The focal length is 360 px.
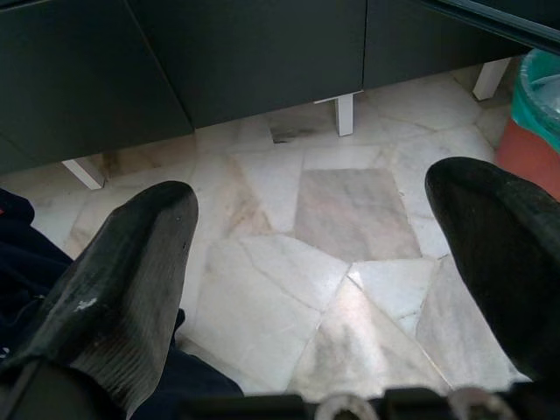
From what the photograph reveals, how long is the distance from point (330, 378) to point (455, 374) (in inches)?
8.80

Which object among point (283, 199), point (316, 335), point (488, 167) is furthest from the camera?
point (283, 199)

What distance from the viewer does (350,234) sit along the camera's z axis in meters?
0.807

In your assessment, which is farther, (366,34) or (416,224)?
(416,224)

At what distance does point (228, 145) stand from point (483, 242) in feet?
3.171

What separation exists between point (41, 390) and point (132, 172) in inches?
41.03

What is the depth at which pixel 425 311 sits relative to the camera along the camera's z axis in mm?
694

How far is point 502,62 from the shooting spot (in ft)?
2.780

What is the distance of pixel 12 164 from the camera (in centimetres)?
78.9

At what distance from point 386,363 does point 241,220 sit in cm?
44.8

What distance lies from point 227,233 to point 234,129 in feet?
1.103

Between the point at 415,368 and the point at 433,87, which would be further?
the point at 433,87

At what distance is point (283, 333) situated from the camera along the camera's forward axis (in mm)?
718

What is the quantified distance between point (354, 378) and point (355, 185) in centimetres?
43.0

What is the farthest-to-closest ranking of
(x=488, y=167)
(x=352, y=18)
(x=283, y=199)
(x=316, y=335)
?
(x=283, y=199) > (x=316, y=335) > (x=352, y=18) > (x=488, y=167)

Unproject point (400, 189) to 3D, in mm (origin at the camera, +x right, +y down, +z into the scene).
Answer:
(280, -40, 842)

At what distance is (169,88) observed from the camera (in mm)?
664

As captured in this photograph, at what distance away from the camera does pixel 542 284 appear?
0.199ft

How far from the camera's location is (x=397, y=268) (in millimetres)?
747

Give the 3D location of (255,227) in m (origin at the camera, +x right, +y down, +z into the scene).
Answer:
(-0.067, 0.053, 0.857)

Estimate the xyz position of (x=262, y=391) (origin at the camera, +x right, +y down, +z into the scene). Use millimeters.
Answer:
(-39, 352, 668)

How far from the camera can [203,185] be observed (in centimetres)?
94.6
